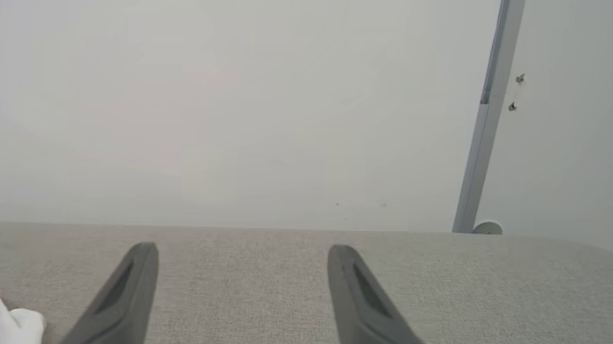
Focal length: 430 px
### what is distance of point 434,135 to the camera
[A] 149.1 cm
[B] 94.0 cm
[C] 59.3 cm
[C] 59.3 cm

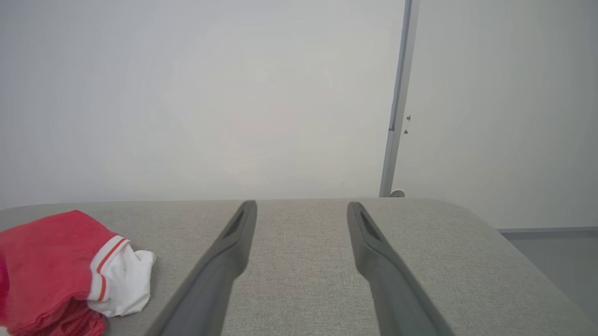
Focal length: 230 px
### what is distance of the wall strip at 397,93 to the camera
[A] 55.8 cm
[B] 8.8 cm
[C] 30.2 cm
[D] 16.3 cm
[A] 55.8 cm

